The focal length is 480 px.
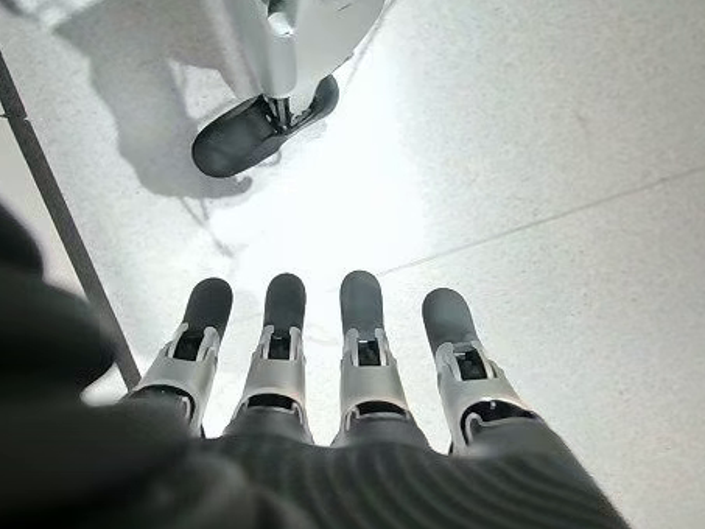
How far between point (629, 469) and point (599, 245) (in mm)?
289

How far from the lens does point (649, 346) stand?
66.6 centimetres

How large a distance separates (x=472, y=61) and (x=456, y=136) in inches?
3.23

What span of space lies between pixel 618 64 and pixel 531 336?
1.073 feet

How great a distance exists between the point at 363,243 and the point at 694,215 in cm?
39.4

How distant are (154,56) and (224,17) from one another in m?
0.089

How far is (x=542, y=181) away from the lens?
615 millimetres

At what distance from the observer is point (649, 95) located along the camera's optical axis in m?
0.621

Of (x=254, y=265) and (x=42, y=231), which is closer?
(x=42, y=231)

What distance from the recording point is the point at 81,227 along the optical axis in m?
0.527

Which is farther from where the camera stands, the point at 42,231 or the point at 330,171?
the point at 330,171

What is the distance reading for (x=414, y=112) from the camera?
1.894ft

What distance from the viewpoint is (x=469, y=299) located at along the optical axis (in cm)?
62.0

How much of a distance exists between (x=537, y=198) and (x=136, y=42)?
492 mm

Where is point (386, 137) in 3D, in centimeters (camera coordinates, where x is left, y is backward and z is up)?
(-3.8, -57.6, 14.8)

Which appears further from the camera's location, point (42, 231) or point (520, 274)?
point (520, 274)

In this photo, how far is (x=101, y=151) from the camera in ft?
1.714

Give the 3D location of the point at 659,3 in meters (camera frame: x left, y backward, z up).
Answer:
(-0.336, -0.608, 0.292)

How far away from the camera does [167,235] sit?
54.5cm

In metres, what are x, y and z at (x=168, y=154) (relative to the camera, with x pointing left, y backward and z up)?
(0.210, -0.537, 0.126)

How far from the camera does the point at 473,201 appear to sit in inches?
23.78
